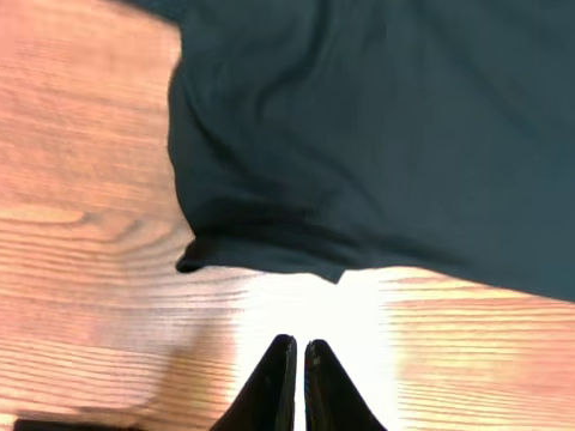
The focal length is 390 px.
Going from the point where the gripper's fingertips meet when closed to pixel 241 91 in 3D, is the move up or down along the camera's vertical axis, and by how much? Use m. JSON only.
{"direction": "up", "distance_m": 0.124}

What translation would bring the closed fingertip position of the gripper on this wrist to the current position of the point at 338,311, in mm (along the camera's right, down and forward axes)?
(41, 49, 239)

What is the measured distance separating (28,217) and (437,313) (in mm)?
345

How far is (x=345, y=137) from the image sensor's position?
29.4cm

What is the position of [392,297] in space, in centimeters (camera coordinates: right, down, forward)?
(9.0, 7.0, 33.0)

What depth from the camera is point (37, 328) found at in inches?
13.24

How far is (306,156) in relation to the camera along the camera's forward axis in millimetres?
297

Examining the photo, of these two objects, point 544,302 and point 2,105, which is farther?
point 544,302

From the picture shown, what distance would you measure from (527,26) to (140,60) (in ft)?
0.916

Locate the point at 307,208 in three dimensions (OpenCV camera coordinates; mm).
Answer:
(16, -5, 308)

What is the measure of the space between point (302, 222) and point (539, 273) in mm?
210

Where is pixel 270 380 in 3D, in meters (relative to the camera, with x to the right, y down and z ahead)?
(-0.003, 0.029, 0.069)

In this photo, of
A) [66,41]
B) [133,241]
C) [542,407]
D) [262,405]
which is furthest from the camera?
[542,407]

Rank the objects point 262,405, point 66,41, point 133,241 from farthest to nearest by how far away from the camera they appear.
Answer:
point 133,241 > point 66,41 > point 262,405

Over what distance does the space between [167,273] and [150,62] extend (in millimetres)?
162

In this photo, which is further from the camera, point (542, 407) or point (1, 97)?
point (542, 407)

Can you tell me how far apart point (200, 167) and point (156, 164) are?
0.034 metres

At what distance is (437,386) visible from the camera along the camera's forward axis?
35.6cm

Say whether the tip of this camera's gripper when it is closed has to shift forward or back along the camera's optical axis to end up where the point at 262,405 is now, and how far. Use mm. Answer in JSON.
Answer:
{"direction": "back", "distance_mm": 34}

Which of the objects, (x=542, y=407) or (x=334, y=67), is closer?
(x=334, y=67)

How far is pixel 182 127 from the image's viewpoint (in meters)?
0.290

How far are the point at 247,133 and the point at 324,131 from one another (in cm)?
5.7

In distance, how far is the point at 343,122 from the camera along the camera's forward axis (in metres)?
0.291

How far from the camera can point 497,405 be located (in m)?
0.362

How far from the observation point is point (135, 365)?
1.138 ft

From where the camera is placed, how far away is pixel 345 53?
0.278m

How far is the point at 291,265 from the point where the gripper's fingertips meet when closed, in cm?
22.2
